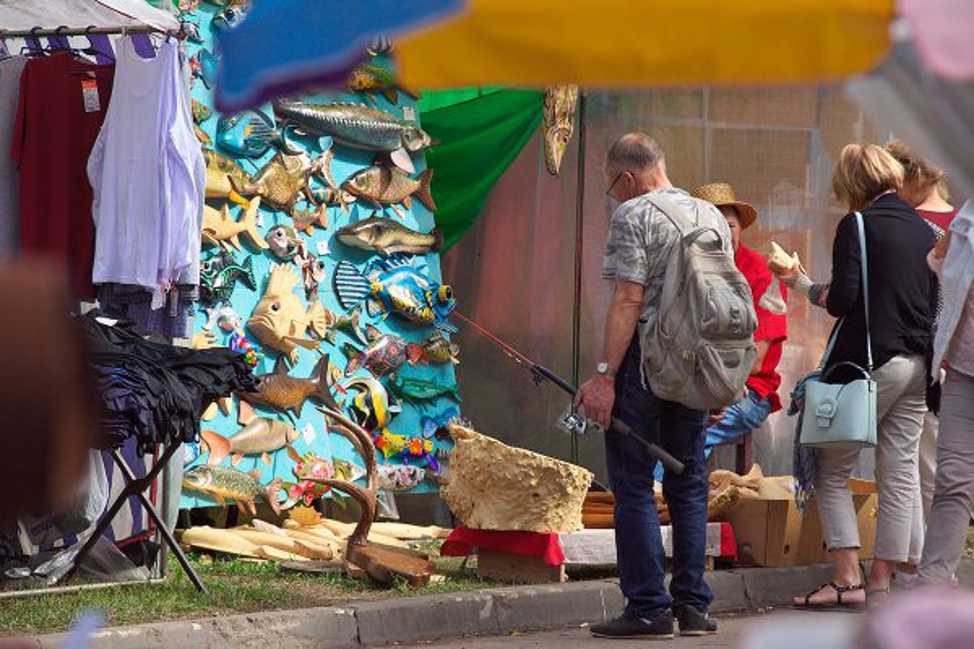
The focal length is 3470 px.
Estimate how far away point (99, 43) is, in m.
15.148
